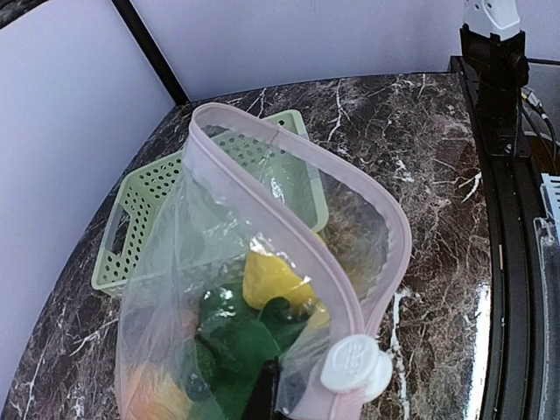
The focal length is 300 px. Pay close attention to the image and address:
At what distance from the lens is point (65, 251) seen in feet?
1.782

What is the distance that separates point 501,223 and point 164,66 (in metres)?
0.839

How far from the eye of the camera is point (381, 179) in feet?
1.208

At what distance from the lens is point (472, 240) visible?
273mm

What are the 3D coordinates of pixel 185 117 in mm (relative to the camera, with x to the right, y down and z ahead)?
(-212, -229, 691)

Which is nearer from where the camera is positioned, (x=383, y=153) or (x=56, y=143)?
(x=383, y=153)

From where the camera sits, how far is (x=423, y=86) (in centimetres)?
45.9

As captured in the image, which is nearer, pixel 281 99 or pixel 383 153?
pixel 383 153

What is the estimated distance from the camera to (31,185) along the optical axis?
469 mm

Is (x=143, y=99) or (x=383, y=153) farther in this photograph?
(x=143, y=99)

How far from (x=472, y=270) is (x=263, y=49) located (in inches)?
24.36

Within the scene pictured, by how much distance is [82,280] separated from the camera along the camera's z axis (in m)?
0.461

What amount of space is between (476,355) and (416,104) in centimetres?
38.4

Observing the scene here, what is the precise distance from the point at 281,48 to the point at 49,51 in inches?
20.71

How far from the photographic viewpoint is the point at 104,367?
0.333 metres

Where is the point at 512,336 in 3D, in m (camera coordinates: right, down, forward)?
(0.222, 0.116, 0.199)

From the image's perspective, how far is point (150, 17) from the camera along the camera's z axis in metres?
0.625

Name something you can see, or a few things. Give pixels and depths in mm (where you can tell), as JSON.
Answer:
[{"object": "lemon", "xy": [269, 276]}, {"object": "black rail", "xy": [502, 219], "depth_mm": 270}, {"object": "white slider", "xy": [354, 366]}]
